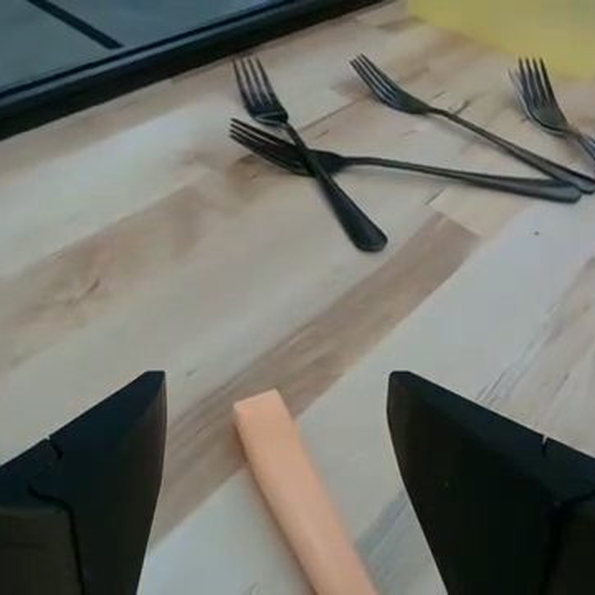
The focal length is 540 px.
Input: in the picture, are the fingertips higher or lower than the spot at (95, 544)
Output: Higher
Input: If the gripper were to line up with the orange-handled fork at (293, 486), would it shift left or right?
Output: Right
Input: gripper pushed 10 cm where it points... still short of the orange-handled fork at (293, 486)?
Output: No
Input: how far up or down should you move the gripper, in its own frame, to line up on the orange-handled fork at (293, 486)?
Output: Down 6.2 cm
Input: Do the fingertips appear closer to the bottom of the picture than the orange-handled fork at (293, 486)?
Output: No
